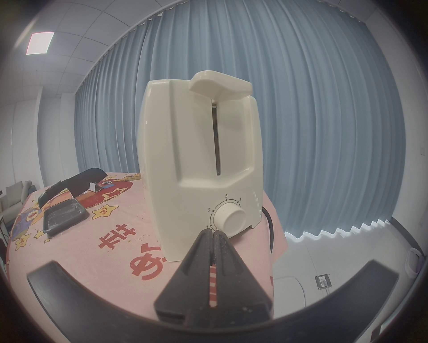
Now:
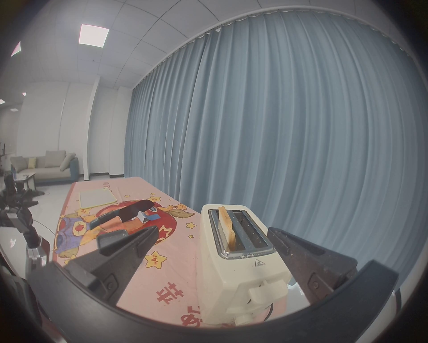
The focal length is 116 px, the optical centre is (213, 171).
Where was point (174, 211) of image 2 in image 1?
[130, 178]
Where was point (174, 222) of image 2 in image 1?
[130, 184]
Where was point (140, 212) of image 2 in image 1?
[91, 184]
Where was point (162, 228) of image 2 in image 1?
[116, 189]
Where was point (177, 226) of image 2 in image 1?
[133, 185]
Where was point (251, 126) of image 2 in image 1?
hidden
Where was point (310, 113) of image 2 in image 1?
[251, 70]
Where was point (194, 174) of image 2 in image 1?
hidden
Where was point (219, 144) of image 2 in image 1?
hidden
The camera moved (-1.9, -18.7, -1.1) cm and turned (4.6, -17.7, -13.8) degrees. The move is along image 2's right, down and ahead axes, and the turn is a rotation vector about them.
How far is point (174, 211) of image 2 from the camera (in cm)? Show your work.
Same point in image 1: (130, 178)
Lens distortion: too large to triangulate
Depth by eye ≈ 51.6 cm
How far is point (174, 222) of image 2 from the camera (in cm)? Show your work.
Same point in image 1: (130, 184)
Lens distortion: too large to triangulate
Depth by eye ≈ 42.6 cm
